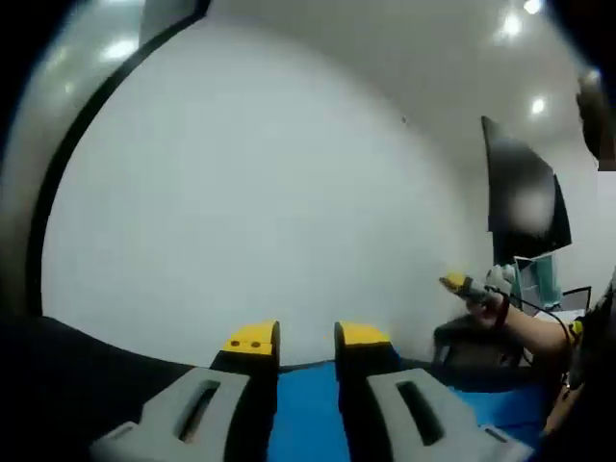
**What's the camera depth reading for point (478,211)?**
1712 mm

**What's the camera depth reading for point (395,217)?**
960 mm

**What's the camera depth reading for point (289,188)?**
661 mm

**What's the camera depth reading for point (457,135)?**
1495 mm

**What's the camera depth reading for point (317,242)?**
682 mm

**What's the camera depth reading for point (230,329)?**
479 mm

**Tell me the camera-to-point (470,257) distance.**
1644 mm

